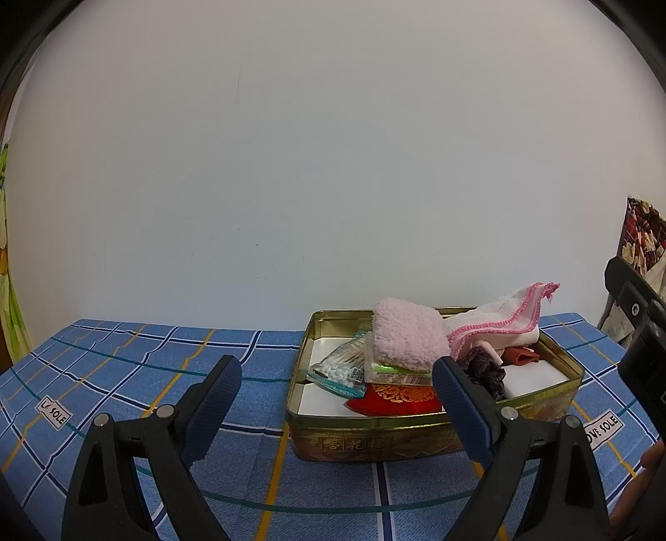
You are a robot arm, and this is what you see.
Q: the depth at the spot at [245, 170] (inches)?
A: 13in
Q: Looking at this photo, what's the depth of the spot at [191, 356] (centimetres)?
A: 32cm
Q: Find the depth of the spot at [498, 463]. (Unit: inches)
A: 2in
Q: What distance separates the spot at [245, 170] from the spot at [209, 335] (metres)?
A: 0.27m
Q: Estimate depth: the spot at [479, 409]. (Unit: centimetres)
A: 7cm
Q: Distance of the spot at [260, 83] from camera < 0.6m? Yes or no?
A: yes
